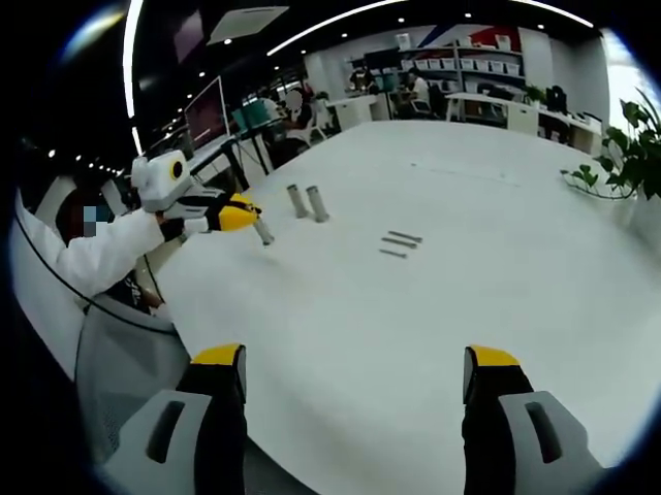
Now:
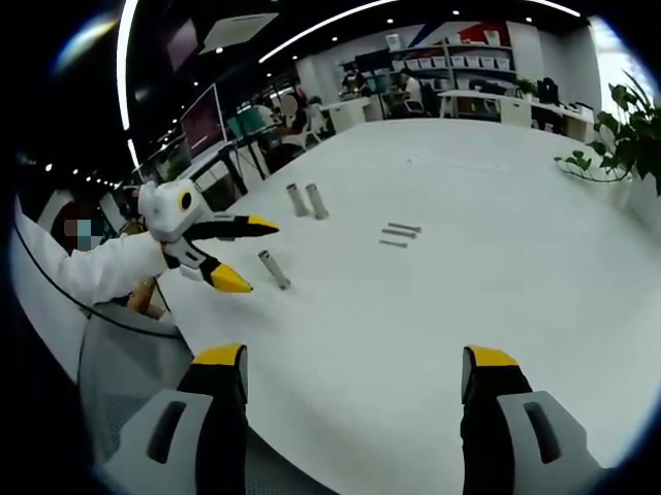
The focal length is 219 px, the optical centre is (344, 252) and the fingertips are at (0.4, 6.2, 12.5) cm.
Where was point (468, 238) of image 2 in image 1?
[470, 250]
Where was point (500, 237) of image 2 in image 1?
[502, 250]
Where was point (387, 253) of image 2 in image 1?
[387, 261]
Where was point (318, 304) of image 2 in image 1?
[316, 310]
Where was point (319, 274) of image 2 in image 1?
[317, 279]
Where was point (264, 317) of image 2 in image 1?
[262, 316]
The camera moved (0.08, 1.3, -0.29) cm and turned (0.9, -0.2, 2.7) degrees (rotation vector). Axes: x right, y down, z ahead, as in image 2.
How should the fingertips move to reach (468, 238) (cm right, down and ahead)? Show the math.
Match in image 1: (470, 250)
Lens distortion: too large to triangulate
Depth ≈ 26.4 cm
Right of the camera ≈ 16.8 cm
Down from the camera ≈ -1.9 cm
Offset = (right, down, depth) - fingertips = (16.8, -1.9, 26.4) - (0.4, 6.2, 12.5) = (16.4, -8.1, 13.9) cm
Is that point where the fingertips would close? no
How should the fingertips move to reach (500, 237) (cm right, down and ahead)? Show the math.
Match in image 1: (502, 250)
Lens distortion: too large to triangulate
Depth ≈ 24.7 cm
Right of the camera ≈ 21.4 cm
Down from the camera ≈ -2.0 cm
Offset = (right, down, depth) - fingertips = (21.4, -2.0, 24.7) - (0.4, 6.2, 12.5) = (21.0, -8.2, 12.2) cm
Is that point where the fingertips would close? no
